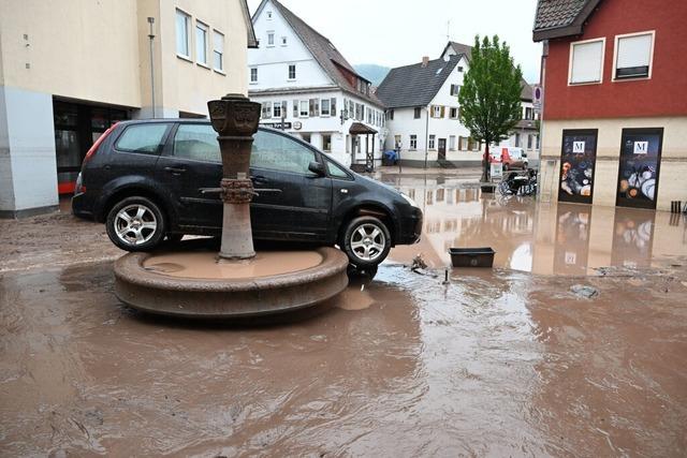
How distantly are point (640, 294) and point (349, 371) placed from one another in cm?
472

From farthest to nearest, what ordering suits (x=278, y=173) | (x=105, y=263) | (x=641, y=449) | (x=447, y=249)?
(x=447, y=249)
(x=105, y=263)
(x=278, y=173)
(x=641, y=449)

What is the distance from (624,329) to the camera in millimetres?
5789

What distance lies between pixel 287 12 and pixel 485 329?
144 ft

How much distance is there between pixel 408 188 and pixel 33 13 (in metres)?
17.3

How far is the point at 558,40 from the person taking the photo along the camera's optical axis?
777 inches

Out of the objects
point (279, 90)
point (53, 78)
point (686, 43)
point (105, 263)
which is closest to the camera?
point (105, 263)

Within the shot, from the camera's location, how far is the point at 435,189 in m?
25.7

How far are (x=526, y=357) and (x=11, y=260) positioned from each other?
7706 mm

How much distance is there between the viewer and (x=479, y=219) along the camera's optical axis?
14688 mm

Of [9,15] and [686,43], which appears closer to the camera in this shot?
[9,15]

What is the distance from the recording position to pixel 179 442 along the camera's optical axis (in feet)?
11.2

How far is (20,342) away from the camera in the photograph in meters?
5.00

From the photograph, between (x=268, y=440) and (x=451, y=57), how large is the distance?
57.2m

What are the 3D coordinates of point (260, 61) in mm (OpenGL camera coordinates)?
(-7111, 14313, -46656)

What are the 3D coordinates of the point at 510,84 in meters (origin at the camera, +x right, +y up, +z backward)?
(8.61, 7.48, -28.16)

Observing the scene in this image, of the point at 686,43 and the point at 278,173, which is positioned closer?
the point at 278,173

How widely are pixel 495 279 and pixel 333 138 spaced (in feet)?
126

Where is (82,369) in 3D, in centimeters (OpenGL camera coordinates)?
(-212, -114, -443)

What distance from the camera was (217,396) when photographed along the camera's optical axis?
13.3ft

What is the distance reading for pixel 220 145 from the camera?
250 inches

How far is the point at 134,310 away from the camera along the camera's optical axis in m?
5.98

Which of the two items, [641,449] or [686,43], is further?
[686,43]
